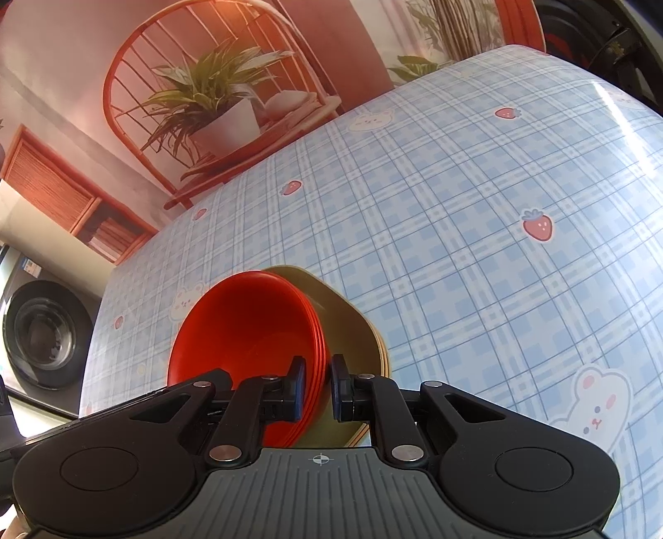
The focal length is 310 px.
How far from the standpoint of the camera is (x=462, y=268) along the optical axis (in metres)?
0.209

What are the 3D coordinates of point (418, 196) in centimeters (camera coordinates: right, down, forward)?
(9.0, -8.4, 26.1)

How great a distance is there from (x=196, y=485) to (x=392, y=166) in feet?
1.036

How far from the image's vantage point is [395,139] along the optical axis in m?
0.316

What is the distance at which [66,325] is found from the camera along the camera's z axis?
109.8cm

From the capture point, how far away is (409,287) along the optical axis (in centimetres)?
22.4

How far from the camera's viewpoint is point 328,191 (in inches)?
12.83

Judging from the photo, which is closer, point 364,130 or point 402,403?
point 402,403

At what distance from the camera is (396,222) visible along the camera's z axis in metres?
0.260

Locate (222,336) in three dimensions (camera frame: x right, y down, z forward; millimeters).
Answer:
(-61, 30, 189)

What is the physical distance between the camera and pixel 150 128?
498 millimetres

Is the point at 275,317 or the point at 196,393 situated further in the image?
the point at 275,317

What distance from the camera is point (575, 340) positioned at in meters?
0.143

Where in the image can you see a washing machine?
(46,336)

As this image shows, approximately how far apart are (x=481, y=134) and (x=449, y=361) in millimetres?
234

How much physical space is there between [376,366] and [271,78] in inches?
21.73

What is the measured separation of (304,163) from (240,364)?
288 mm

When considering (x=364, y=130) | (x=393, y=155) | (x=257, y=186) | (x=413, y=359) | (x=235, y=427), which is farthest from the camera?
(x=257, y=186)
